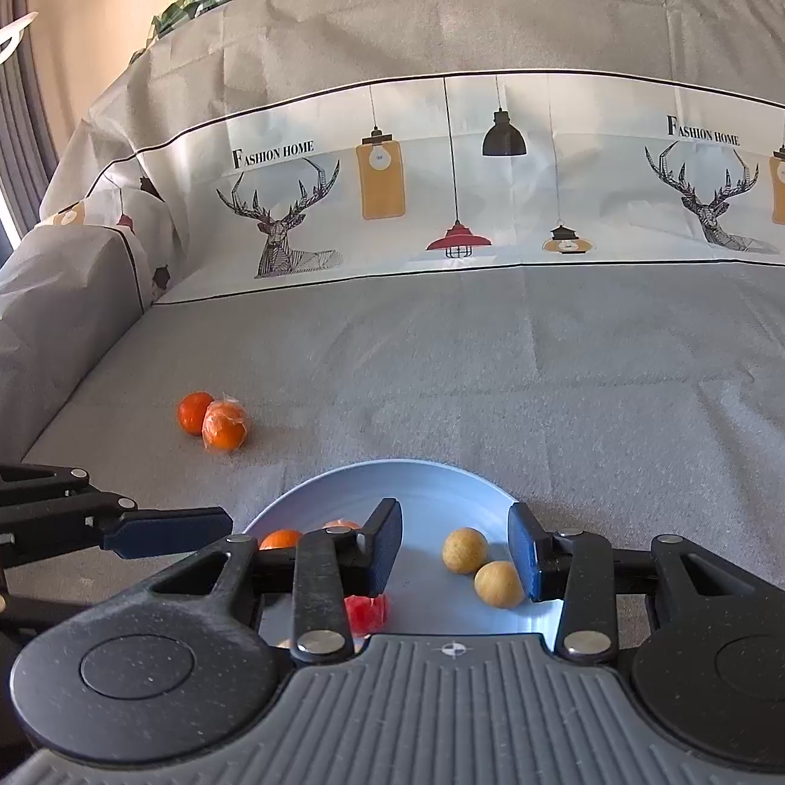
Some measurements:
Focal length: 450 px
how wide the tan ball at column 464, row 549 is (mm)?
That'd be about 25 millimetres.
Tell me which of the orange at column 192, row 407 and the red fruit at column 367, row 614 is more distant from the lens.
Probably the orange.
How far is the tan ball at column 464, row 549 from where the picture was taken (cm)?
The tan ball at column 464, row 549 sits about 24.2 centimetres away.
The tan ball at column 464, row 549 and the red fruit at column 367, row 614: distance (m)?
Close to 0.066 metres.
